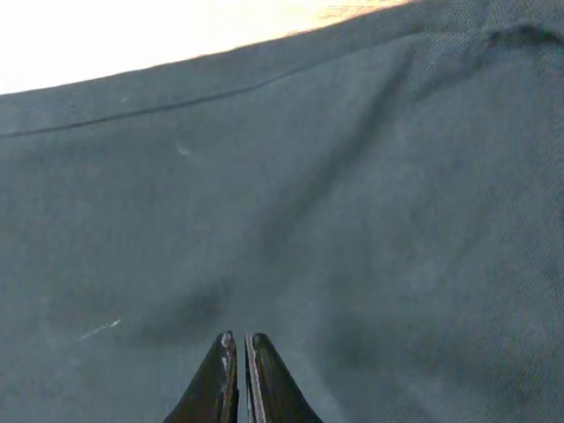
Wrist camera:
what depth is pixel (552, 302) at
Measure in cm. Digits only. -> 11.7
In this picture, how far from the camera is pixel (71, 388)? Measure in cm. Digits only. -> 13.6
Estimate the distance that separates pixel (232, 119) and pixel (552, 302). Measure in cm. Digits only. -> 11.6
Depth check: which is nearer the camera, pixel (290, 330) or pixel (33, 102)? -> pixel (290, 330)
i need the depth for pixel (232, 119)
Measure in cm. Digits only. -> 13.9
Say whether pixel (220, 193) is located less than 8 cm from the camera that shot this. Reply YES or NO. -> NO
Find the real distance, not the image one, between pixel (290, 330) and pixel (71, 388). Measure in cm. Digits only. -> 8.7
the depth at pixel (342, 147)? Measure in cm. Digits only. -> 13.1
